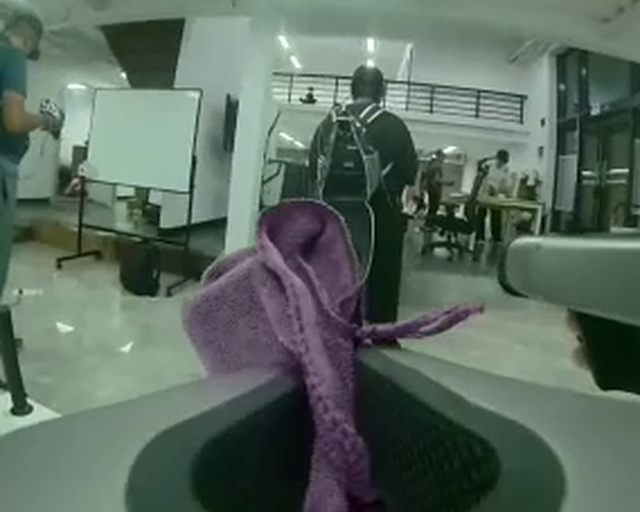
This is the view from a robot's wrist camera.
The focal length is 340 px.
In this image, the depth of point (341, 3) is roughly 2.53 meters.
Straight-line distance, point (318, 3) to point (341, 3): 0.21 meters.
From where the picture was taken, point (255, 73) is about 2.74 meters away.
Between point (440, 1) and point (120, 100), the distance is 3.08 meters.
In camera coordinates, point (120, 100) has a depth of 2.62 meters.
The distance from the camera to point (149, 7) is 2.71 meters.
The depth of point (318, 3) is 2.56 meters.
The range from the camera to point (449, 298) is 3.06 meters.
